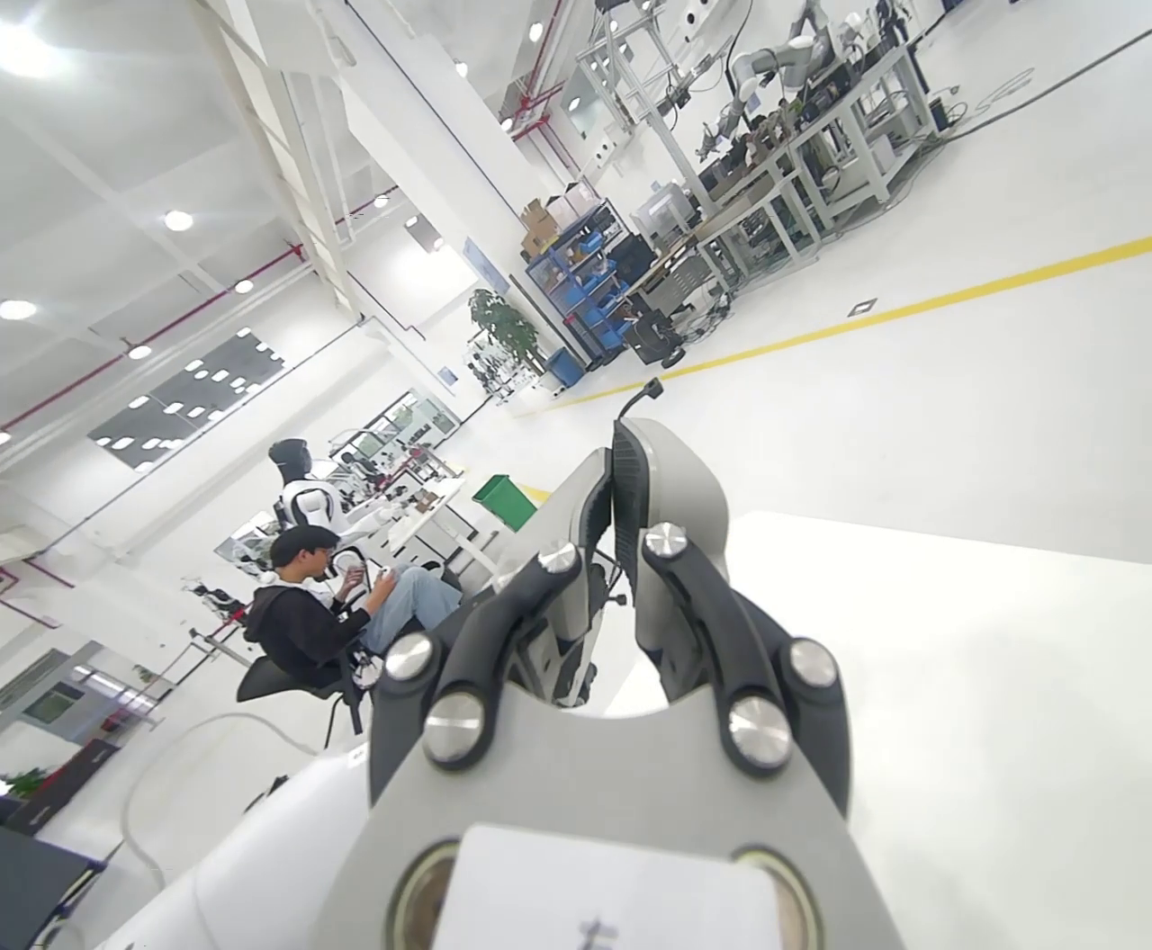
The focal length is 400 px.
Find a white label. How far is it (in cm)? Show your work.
Pixel: (522, 889)
Edges: (449, 887), (772, 887)
Size in pixels = 772 - 449 = 323 px
True size ≈ 3.6 cm
Distance = focal length * true size / size in pixels = 400 * 3.6 / 323 = 4.5 cm
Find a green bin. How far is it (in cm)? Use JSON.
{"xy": [498, 496], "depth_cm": 258.5}
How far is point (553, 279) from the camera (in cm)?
540.4
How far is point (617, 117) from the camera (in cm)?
369.1
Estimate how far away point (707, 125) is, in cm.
317.1
